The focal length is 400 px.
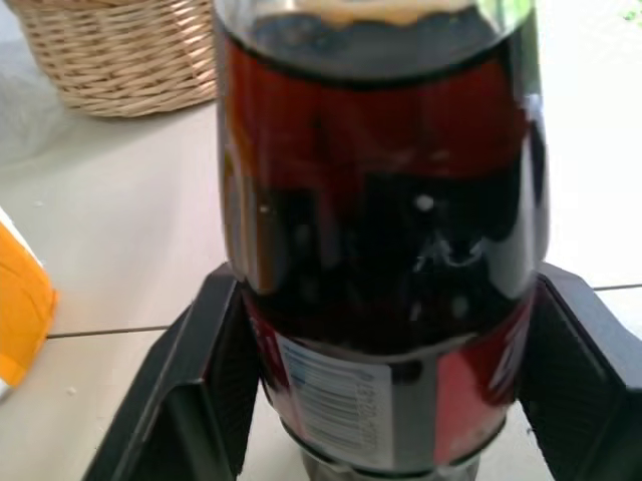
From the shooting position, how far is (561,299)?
0.214 feet

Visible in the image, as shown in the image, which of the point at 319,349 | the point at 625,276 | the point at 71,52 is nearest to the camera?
the point at 319,349

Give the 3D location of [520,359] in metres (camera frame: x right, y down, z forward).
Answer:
(0.034, 0.020, 0.066)

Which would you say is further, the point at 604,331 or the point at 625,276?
the point at 625,276

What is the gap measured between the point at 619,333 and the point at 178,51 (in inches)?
12.42

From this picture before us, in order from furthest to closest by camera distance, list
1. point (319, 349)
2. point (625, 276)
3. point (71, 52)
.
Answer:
1. point (71, 52)
2. point (625, 276)
3. point (319, 349)

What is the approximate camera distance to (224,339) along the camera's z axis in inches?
2.41

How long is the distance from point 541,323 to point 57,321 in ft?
0.593

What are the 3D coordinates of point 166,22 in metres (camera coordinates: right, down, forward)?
(-0.109, -0.156, 0.281)

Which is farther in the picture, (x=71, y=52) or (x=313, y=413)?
(x=71, y=52)

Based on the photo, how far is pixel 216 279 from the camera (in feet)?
0.237

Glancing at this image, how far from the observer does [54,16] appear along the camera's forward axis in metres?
0.254

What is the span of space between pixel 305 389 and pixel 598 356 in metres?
0.043

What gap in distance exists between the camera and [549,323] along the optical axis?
0.214 feet

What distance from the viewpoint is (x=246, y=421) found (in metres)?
0.070

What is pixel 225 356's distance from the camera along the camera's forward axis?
0.200 ft

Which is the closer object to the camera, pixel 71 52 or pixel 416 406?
pixel 416 406

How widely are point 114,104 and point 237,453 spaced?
29.7 cm

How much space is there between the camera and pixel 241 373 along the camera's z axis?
0.067 m

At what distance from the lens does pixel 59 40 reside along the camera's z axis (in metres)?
0.265

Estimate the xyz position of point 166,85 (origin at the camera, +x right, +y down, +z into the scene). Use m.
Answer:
(-0.113, -0.115, 0.293)

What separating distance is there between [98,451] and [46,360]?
0.425 feet

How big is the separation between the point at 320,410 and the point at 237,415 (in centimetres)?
1.5
